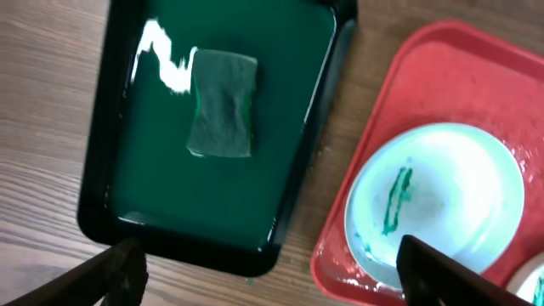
Of the two, the green sponge and the dark green tray, the one nearest the camera is the green sponge.
The width across the green sponge works out to 4.6 centimeters.
The true length of the green sponge, not its pixel size, is 8.8 centimeters.
